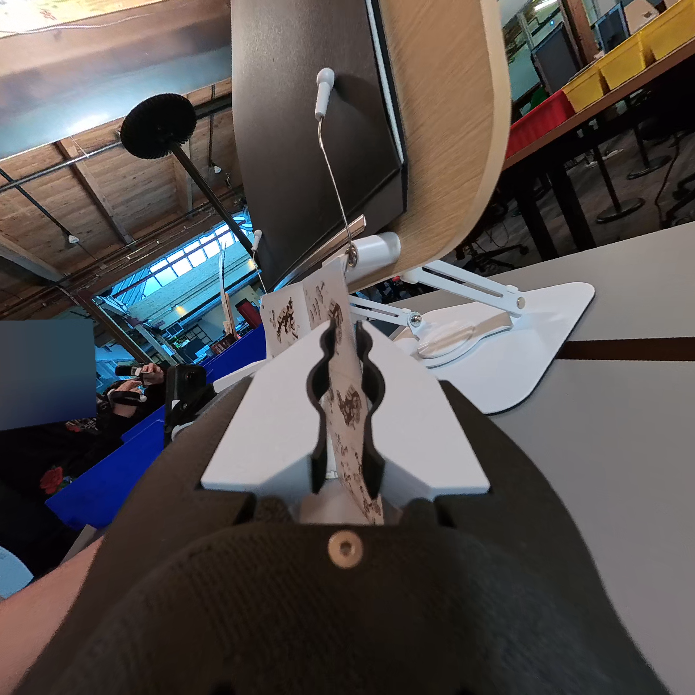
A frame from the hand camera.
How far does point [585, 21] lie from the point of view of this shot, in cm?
312.0 centimetres
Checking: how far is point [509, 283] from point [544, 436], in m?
0.243 metres
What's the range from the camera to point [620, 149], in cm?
307.9 centimetres
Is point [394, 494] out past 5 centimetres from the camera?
yes
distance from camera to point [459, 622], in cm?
4.2 centimetres
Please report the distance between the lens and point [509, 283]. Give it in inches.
13.9 inches
